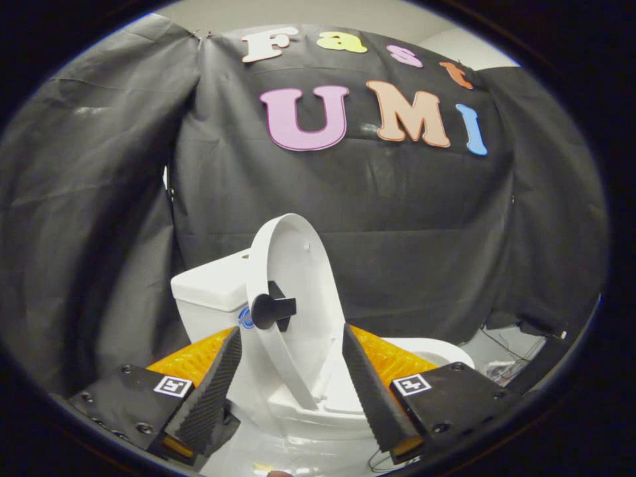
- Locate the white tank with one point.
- (212, 292)
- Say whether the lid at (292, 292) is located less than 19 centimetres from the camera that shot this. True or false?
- False.
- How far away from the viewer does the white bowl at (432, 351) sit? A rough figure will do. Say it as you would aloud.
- Forty-five centimetres.
